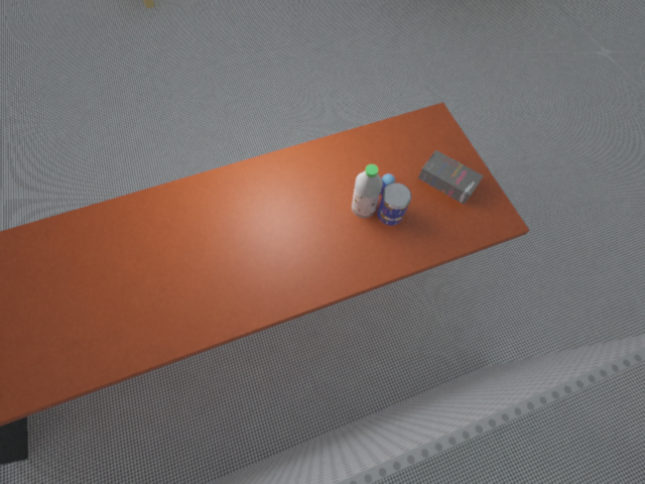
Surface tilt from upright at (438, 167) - 90 deg
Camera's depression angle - 66 deg
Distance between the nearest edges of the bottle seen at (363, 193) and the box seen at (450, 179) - 16.1cm
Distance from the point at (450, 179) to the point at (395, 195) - 20.4cm
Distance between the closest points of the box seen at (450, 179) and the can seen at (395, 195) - 11.7cm
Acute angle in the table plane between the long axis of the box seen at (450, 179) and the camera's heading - 54 deg
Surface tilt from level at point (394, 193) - 0 deg
